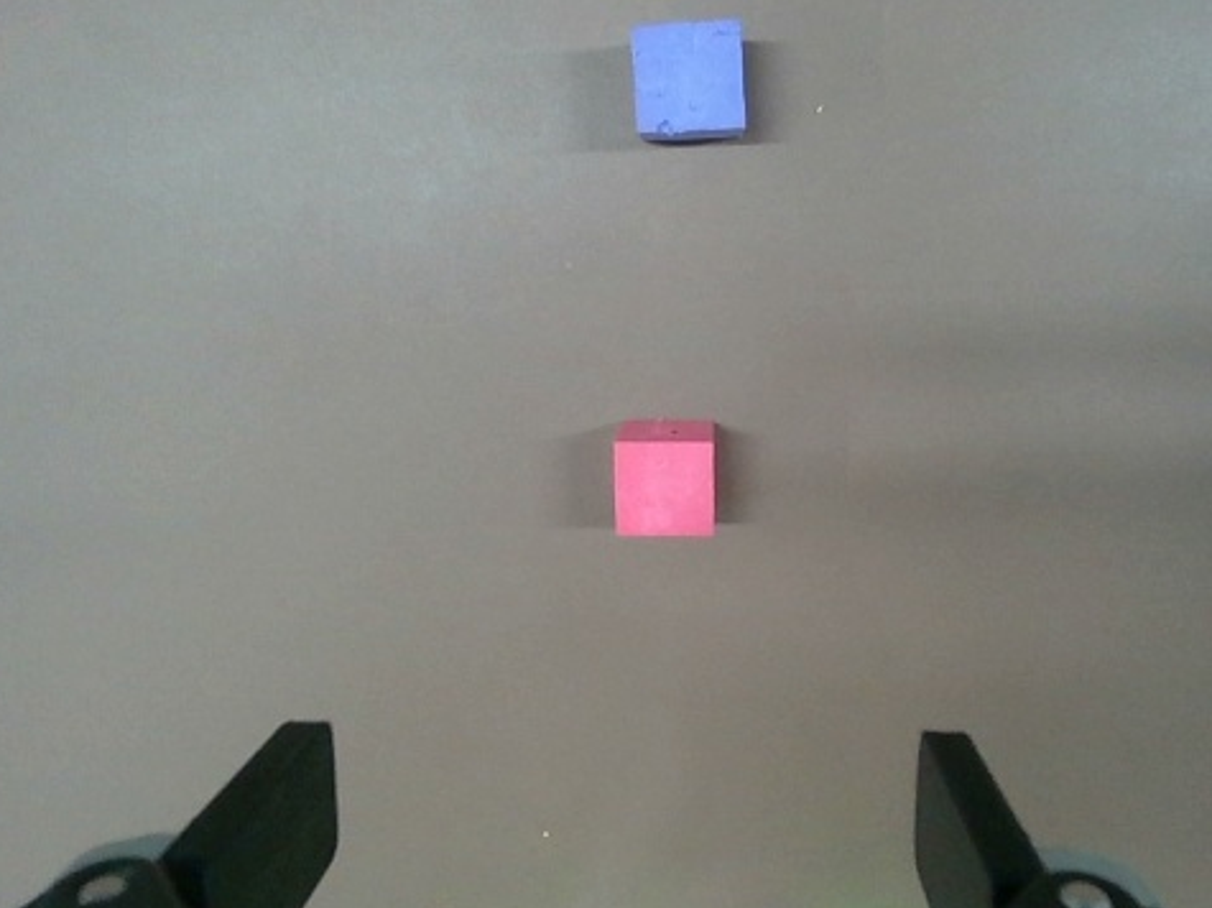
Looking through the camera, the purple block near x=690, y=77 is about 22in away.
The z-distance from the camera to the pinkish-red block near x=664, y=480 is 24in.
